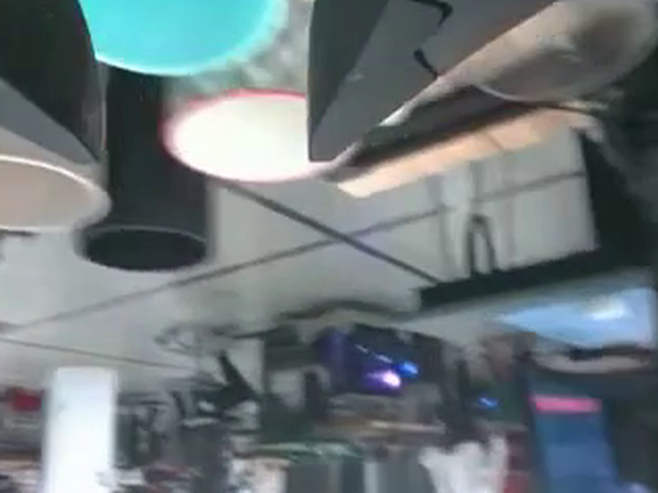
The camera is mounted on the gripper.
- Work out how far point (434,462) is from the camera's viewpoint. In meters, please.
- 5.03 meters.
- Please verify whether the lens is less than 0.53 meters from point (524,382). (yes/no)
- No.
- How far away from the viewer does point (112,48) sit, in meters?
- 0.26 meters.
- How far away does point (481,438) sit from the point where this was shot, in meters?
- 4.93 meters.
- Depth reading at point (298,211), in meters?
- 3.24 meters.
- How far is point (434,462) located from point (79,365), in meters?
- 3.08 meters.
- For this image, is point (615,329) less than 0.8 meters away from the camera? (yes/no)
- No.
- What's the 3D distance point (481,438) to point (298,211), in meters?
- 2.61 meters.
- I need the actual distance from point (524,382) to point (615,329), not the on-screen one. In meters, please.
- 0.42 meters.
